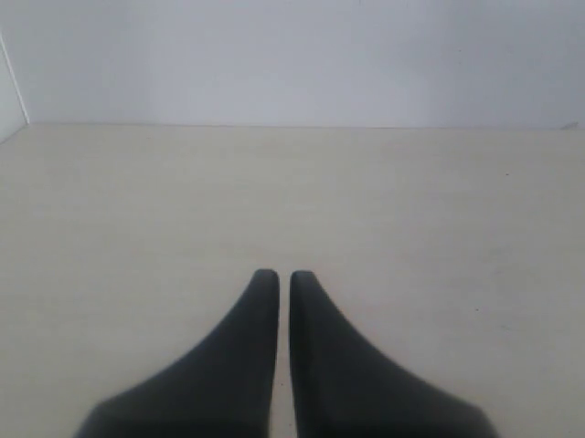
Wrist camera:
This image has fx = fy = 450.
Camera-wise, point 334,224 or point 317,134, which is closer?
It looks like point 334,224 is nearer.
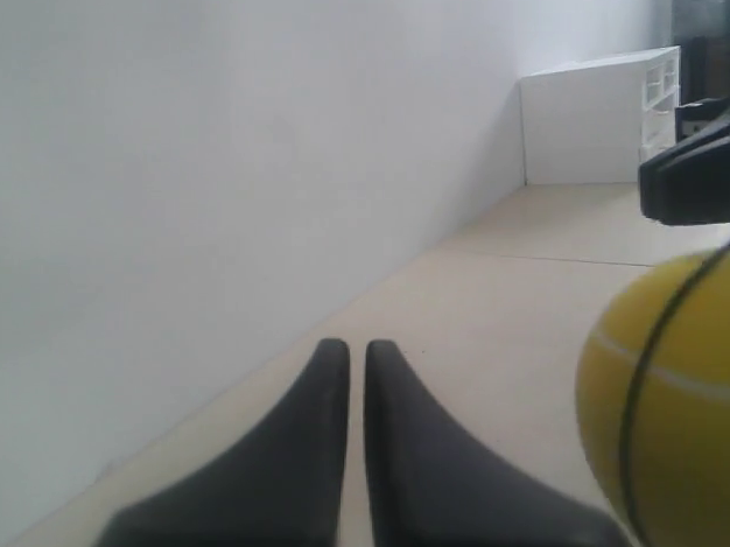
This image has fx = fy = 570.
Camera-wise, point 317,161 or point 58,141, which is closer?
It looks like point 58,141 is nearer.
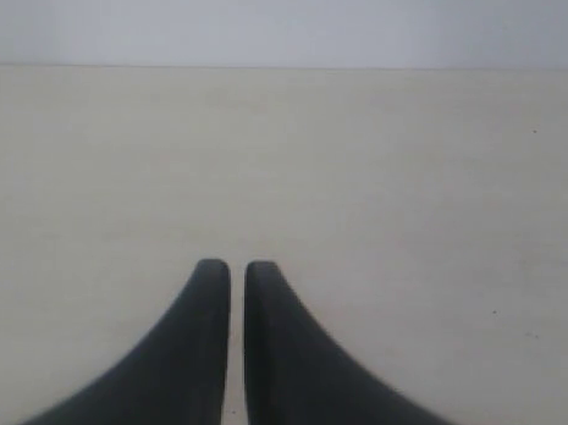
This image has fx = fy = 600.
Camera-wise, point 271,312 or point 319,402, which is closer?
It looks like point 319,402 is nearer.
